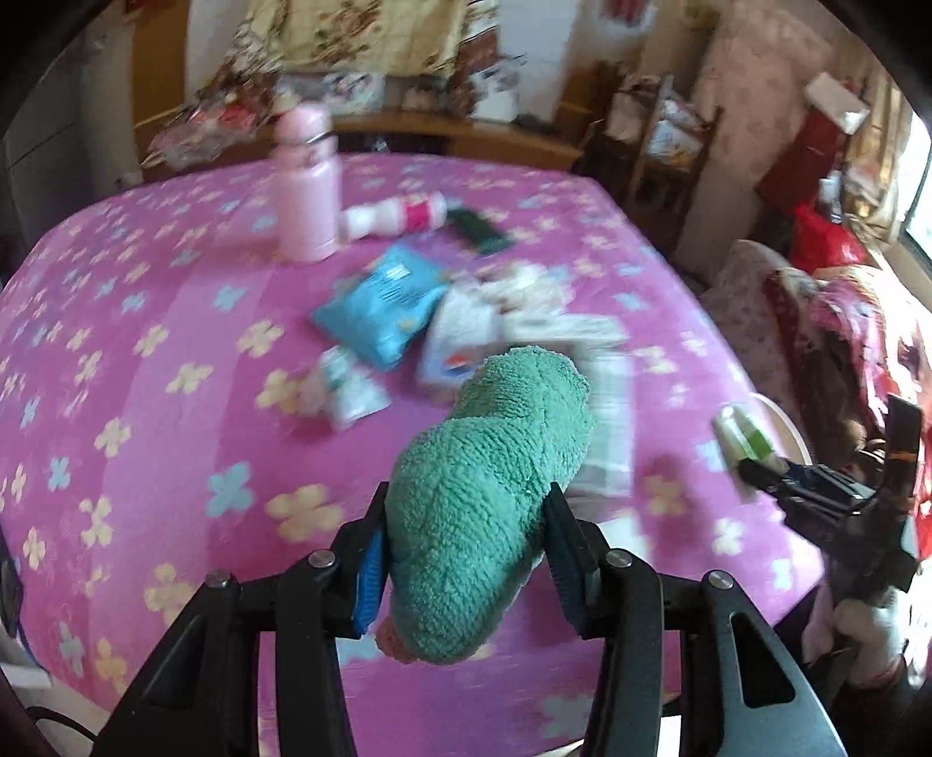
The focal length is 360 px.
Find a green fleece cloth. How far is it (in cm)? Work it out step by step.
Position in the image: (490, 460)
Edges: (393, 467), (542, 531)
Span in pixels = sqrt((542 - 393)^2 + (531 - 467)^2) = 162 px
Physical span: about 5.0 cm
Distance from the camera = focal length * physical span / span in pixels = 360 * 5.0 / 162 = 11.1 cm
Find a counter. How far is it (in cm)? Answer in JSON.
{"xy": [175, 325], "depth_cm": 25.7}
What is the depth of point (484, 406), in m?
0.124
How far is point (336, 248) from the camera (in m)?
0.350
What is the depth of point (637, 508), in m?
0.233
